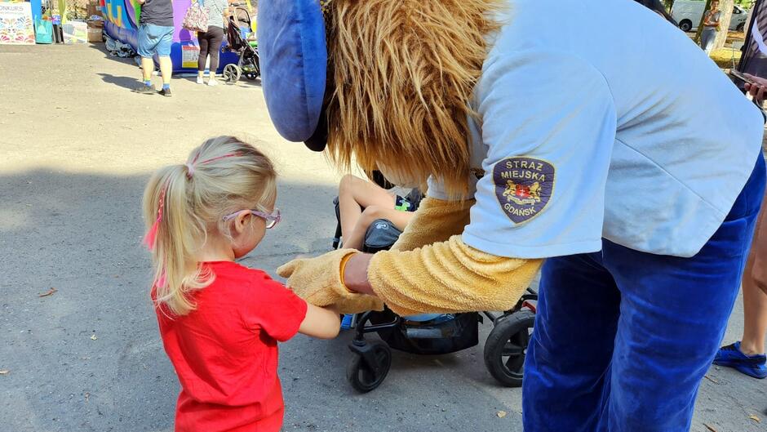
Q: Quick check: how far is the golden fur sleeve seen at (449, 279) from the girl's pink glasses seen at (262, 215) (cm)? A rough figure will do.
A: 42cm
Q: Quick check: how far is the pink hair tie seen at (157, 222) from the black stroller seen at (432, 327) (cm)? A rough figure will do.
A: 108cm
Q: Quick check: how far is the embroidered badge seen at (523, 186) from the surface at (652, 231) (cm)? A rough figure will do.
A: 27cm
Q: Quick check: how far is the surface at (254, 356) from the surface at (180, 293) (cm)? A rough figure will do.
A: 19cm
